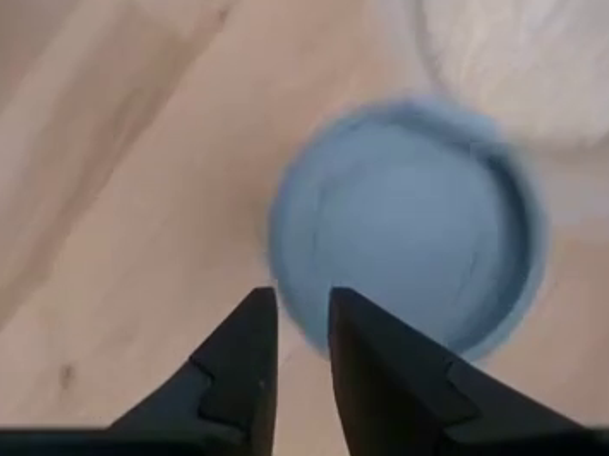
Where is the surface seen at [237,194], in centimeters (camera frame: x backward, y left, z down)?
(-20.5, 2.5, -1.2)

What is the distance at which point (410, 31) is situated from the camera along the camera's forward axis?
21.4cm

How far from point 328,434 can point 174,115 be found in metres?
0.133

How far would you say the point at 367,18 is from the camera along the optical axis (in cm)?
21.1

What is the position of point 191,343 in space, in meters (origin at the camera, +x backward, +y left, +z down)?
(-0.204, 0.042, 0.043)

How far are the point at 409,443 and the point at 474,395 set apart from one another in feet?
0.034

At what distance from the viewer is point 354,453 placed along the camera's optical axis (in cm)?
9.2

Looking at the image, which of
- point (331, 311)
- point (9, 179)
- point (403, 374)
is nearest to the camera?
point (403, 374)

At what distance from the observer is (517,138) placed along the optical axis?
0.687 feet

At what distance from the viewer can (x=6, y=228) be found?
0.634ft

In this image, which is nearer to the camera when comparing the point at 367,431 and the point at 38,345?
the point at 367,431

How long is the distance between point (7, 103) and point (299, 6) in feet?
0.371

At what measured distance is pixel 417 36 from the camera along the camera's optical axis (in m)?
0.214

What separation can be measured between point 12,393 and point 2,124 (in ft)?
0.325

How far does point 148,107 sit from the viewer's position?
200mm

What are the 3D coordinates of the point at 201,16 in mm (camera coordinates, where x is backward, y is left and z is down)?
(-202, 38, -78)

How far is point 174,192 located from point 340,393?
12.4cm

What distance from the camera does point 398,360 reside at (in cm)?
7.8

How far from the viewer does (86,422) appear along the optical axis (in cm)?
19.9

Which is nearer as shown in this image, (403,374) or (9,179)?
(403,374)

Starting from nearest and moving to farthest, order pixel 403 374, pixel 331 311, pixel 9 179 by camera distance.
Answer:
pixel 403 374 → pixel 331 311 → pixel 9 179

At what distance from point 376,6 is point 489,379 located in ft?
0.563
